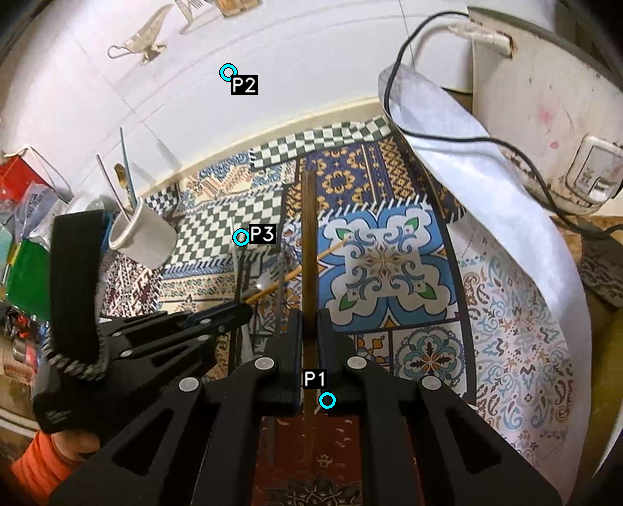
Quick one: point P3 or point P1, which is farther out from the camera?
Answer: Point P3.
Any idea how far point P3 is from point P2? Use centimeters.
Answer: 24.8 cm.
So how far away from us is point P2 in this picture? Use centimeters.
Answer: 25.8 cm.
